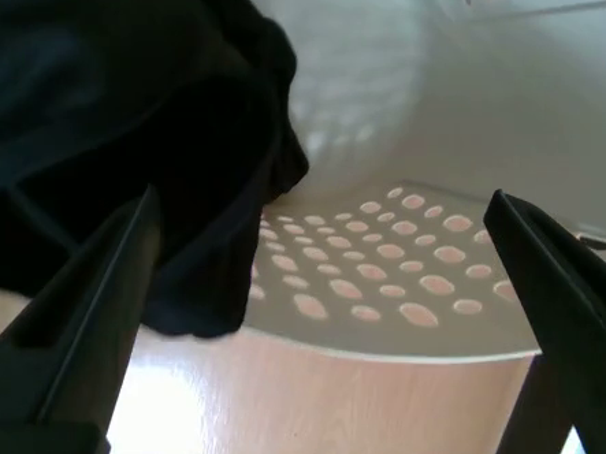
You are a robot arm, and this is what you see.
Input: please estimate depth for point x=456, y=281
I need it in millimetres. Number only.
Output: 304
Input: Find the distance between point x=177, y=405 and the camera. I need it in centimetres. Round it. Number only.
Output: 55
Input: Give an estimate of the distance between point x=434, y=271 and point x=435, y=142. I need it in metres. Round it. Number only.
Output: 0.18
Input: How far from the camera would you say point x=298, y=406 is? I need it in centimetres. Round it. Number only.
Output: 60
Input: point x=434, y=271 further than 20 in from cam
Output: nope
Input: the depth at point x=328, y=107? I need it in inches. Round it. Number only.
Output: 19
